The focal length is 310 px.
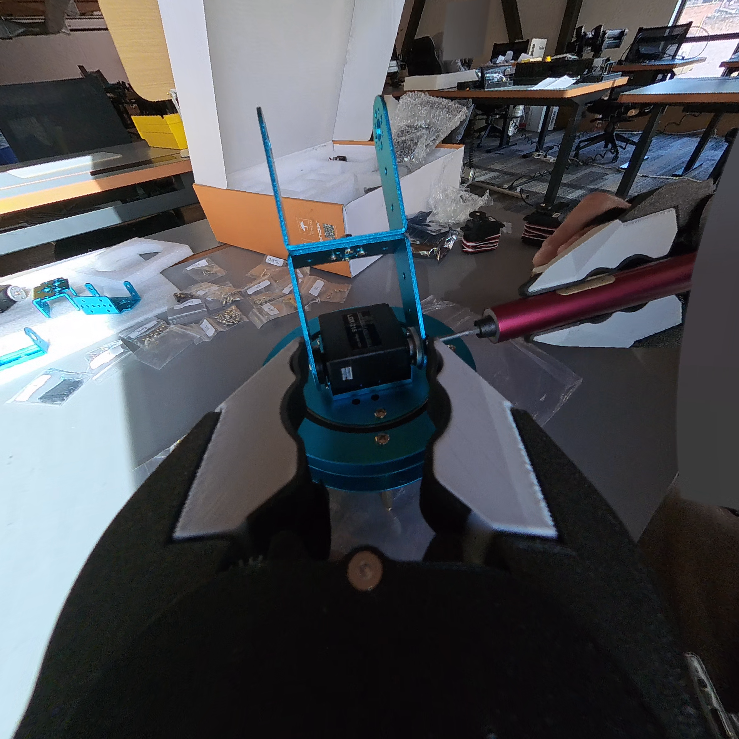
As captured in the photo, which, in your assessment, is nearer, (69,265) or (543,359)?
(543,359)

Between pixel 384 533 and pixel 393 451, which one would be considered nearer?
pixel 393 451

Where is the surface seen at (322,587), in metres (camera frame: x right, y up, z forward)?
(-0.007, -0.035, 0.049)

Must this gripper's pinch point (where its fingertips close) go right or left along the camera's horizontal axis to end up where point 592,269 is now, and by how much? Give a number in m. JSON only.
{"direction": "right", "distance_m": 0.119}

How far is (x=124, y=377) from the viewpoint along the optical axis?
293 millimetres

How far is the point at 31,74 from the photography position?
15.105ft

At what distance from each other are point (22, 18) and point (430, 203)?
26.034 ft

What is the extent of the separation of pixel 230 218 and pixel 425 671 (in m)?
0.538

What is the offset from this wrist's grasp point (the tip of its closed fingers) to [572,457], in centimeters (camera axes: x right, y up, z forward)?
(13.6, -7.3, 5.4)

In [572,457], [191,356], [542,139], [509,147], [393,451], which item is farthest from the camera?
[509,147]

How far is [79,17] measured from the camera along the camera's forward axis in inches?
180.79

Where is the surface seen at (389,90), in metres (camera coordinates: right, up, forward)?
(0.171, 2.408, 2.674)

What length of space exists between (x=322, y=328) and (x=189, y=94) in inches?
15.97

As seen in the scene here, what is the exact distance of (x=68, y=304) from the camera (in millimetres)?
393

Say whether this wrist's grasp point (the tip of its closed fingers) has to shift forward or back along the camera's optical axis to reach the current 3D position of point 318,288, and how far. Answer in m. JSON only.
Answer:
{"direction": "forward", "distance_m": 0.221}

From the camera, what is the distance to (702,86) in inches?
59.91

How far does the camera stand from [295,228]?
39.4 cm

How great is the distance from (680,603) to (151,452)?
0.459 m

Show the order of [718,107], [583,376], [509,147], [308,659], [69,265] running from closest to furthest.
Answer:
[308,659]
[583,376]
[69,265]
[718,107]
[509,147]

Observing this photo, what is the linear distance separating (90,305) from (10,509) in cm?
24.4

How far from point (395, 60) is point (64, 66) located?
16.605 feet

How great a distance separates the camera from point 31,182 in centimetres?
95.3

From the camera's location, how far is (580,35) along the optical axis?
2.836 m

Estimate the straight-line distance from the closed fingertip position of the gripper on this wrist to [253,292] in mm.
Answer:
288

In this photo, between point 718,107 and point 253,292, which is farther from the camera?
point 718,107

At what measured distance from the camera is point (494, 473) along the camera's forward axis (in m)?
0.073

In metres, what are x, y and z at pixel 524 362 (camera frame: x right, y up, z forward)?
(0.135, 0.006, 0.271)
